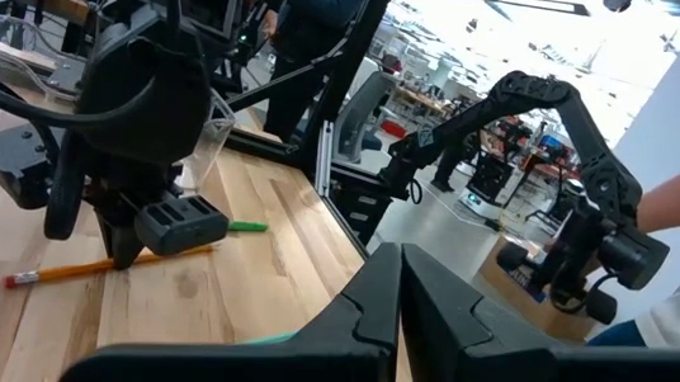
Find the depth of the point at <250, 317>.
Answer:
around 383 millimeters
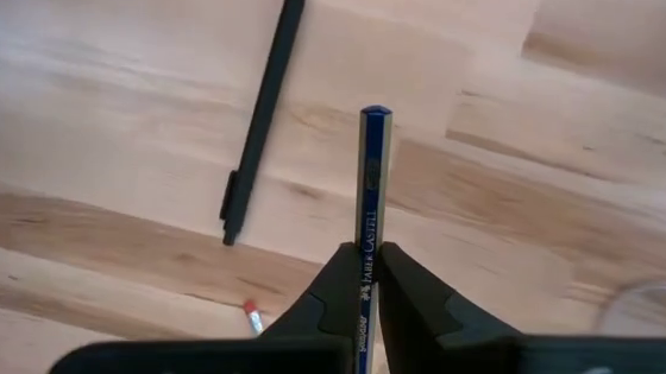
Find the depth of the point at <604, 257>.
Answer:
around 216 millimeters
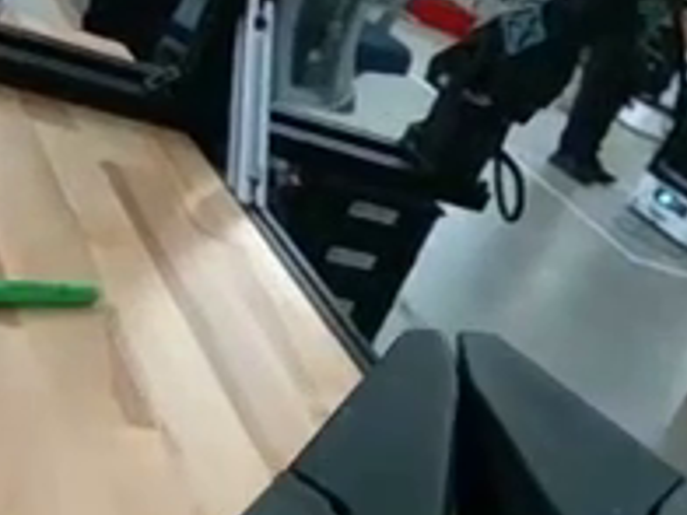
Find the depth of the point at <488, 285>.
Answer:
around 3551 millimeters
